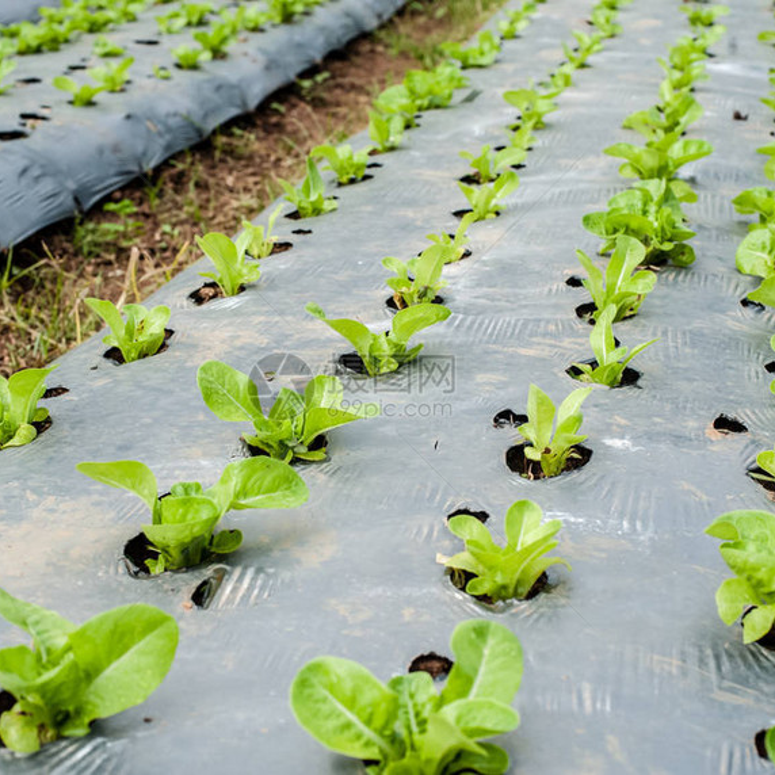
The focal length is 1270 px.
<question>To grasp the green leaf seen at (x=344, y=707), what opening width is needed, in m?</question>
<answer>About 0.056 metres.</answer>
<question>Estimate depth: the green leaf seen at (x=344, y=707). Use m.</question>
<answer>Roughly 0.827 metres.</answer>
